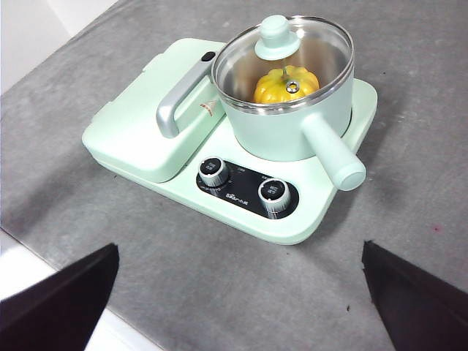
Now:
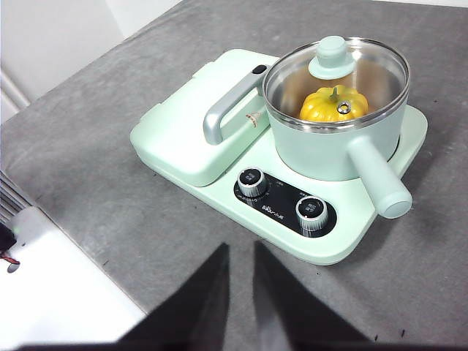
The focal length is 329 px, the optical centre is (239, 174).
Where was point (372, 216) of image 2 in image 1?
[332, 191]
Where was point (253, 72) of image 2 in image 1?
[202, 59]
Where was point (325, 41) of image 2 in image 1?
[266, 21]
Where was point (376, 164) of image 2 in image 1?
[329, 140]
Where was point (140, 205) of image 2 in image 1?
[102, 209]
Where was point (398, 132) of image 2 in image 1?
[349, 106]
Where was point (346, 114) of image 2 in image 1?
[296, 93]
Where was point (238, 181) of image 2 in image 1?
[199, 172]
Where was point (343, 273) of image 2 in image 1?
[311, 250]
